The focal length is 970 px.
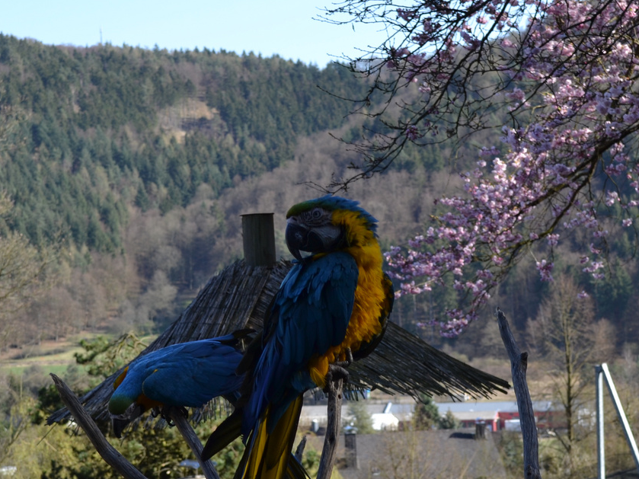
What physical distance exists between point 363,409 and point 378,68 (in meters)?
41.1

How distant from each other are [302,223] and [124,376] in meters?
0.63

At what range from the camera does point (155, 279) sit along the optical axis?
57.6 metres

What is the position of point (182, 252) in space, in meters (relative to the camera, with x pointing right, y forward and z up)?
(-8.63, 61.18, -0.83)

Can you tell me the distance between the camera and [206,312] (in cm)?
464

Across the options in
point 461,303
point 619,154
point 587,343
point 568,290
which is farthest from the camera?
point 587,343

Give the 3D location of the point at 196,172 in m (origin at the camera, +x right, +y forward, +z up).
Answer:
(-9.62, 76.52, 5.23)

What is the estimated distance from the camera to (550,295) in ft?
150

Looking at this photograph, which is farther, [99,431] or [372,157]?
[372,157]

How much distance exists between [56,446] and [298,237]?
708 inches

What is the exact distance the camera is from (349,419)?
45.2 meters

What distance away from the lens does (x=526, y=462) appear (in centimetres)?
248

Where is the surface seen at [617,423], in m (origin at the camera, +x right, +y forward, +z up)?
(8.90, 28.97, -5.51)

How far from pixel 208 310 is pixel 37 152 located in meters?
76.9

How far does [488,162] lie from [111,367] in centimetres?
1035

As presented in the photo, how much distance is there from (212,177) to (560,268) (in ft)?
130

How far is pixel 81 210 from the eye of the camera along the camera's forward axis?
221ft

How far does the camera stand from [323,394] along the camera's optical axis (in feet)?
8.71

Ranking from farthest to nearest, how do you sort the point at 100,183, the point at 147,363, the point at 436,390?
the point at 100,183, the point at 436,390, the point at 147,363

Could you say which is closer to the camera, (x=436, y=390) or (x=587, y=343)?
(x=436, y=390)

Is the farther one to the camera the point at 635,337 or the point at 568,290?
the point at 635,337

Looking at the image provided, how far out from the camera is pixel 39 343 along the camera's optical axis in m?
48.1

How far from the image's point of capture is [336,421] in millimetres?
2238
